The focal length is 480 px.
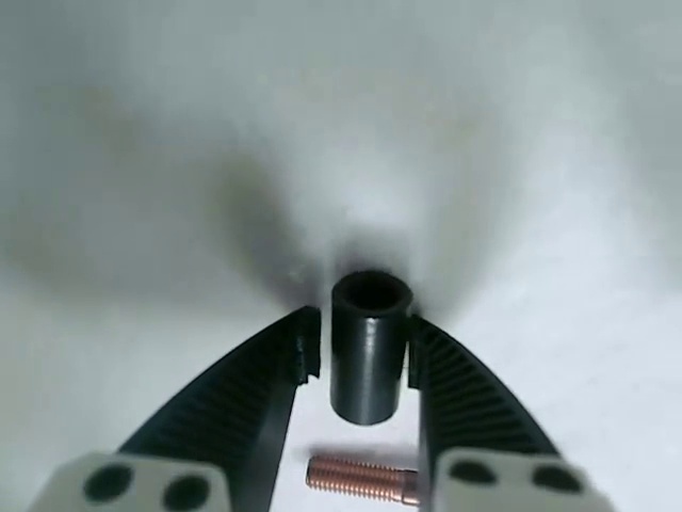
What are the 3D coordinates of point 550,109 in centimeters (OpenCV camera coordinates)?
(4.7, -3.5, 11.4)

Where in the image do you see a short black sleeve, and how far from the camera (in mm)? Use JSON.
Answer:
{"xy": [370, 373], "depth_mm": 127}

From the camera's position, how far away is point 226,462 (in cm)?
8.3

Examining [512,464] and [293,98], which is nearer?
[512,464]

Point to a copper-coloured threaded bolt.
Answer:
(362, 476)

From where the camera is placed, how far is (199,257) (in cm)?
14.5

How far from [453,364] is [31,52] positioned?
123 millimetres

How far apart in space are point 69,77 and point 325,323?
9.8 cm

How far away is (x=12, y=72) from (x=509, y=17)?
0.118m

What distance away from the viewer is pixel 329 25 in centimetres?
10.6

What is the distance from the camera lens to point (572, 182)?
0.407ft

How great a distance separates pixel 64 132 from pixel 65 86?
1.3 cm

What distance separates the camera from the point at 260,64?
0.368 feet

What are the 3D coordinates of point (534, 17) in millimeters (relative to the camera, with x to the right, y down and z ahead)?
(39, -51, 102)

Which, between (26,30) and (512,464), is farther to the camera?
(26,30)

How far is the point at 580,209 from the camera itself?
0.128m

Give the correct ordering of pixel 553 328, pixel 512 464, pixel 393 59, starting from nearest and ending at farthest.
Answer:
pixel 512 464, pixel 393 59, pixel 553 328

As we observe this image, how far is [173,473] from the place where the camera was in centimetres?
7.5

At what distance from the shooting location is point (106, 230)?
0.142 meters
